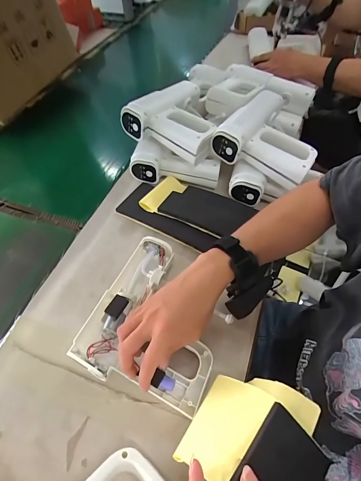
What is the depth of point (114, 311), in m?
0.391
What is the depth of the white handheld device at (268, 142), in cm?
55.9
